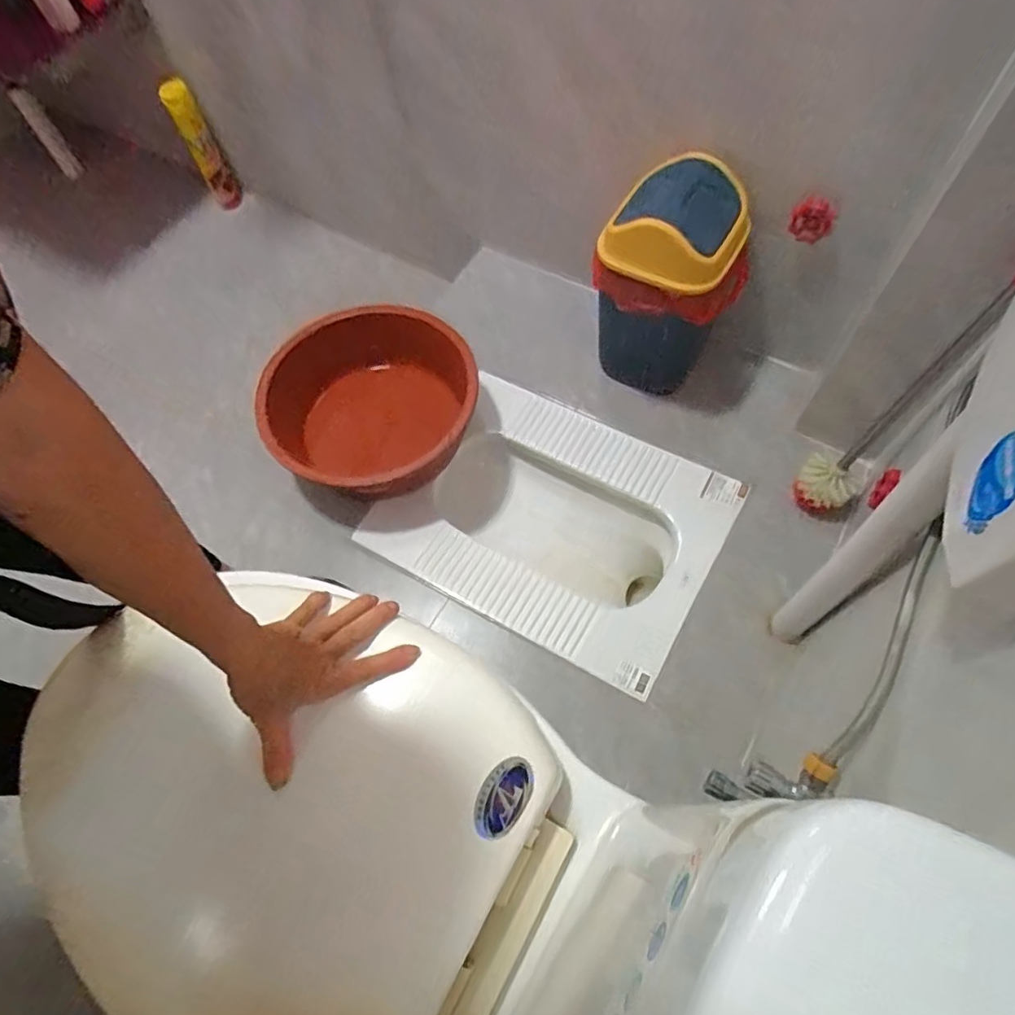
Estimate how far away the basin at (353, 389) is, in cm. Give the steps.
Opposite edges: (254, 397), (478, 397)
True size ≈ 41.3 cm
Size in pixels = 478 - 254 = 224 px
Focal length ≈ 590 px
Depth = focal length × true size / size in pixels = 590 × 41.3 / 224 = 108.8 cm
